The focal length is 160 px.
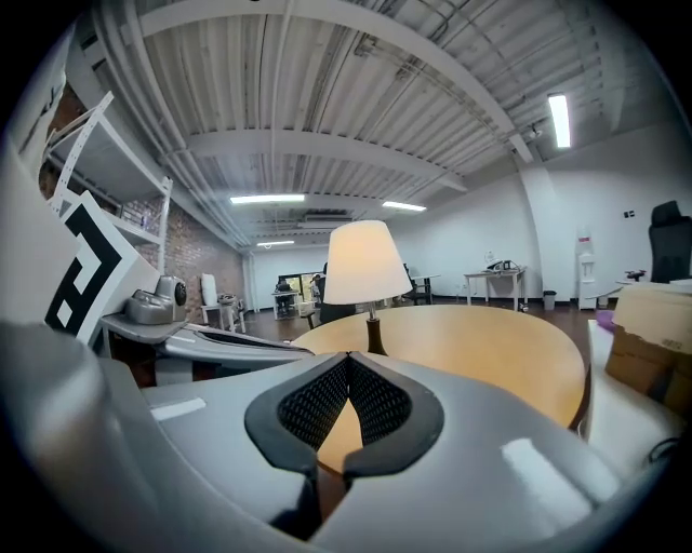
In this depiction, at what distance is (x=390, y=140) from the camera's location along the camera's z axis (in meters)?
2.13

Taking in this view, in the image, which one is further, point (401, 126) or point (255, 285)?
point (255, 285)

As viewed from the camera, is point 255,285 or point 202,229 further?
point 255,285

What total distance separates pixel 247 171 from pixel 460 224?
4.74m

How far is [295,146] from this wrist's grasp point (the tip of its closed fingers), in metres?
2.50

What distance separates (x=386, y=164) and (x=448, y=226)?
2558 millimetres

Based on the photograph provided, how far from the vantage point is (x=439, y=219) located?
4.02 m

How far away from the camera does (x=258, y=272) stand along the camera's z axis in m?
5.08

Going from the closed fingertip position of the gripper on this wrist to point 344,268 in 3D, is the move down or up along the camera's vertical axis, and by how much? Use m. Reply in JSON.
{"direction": "up", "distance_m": 0.060}

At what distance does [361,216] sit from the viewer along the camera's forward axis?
5140 millimetres

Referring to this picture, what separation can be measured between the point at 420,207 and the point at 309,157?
8.695 feet

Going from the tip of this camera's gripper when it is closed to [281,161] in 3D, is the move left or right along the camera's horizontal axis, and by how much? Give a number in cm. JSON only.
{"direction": "left", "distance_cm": 110.6}

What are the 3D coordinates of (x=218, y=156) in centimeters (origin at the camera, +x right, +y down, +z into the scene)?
(-196.3, -175.8, 176.6)

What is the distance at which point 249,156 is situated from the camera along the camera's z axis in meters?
1.99

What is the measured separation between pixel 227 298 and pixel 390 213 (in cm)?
506.9

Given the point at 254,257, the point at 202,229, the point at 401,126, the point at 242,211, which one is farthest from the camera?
the point at 254,257

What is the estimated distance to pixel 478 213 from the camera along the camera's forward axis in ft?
9.98

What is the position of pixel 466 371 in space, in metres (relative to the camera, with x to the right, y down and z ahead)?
(0.278, 0.234, 0.299)

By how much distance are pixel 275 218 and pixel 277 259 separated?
55.41 inches

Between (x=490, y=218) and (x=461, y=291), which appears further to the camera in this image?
(x=461, y=291)

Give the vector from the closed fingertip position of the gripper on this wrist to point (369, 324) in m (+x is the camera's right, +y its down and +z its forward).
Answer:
(0.058, 0.076, 0.278)

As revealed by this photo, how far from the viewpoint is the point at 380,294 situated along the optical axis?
11.94 inches

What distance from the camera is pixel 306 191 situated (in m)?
3.46

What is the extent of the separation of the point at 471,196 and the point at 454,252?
1.45 m

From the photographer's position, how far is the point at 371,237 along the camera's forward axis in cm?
33.5

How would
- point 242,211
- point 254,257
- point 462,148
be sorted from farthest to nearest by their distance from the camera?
point 254,257 → point 242,211 → point 462,148

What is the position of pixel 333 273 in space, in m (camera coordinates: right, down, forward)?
(-0.033, 0.005, 0.357)
